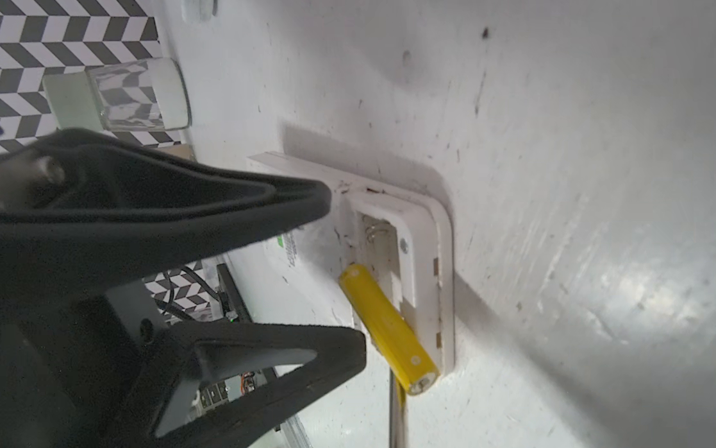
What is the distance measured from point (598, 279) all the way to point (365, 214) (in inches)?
2.63

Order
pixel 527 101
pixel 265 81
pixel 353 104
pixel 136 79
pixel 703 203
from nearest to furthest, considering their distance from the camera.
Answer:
pixel 703 203 < pixel 527 101 < pixel 353 104 < pixel 265 81 < pixel 136 79

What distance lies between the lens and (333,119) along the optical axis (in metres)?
0.162

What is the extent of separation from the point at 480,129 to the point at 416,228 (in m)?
0.028

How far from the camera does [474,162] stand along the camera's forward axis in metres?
0.100

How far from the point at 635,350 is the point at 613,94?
0.136 feet

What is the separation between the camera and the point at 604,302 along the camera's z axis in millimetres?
76

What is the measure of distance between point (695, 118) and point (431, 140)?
61 mm

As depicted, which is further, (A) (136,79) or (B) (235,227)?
(A) (136,79)

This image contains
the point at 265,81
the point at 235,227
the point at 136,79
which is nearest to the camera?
the point at 235,227

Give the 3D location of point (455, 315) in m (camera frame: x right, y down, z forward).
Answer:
(0.028, 0.025, 0.118)

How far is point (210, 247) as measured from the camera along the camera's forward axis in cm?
10.5

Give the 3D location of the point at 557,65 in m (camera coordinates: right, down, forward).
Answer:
(0.036, -0.026, 0.077)

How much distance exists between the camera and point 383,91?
128 mm

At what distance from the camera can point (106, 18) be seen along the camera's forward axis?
59.3cm

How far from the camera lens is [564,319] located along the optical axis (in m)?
0.085

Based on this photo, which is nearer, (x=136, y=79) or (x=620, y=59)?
(x=620, y=59)

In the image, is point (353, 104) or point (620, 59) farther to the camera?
point (353, 104)

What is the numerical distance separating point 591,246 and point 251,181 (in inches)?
3.50

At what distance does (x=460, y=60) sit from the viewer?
9.8cm

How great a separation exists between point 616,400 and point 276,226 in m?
0.086

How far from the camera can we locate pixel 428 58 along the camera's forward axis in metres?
0.108

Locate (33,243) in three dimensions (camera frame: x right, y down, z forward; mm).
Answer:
(-64, 5, 91)
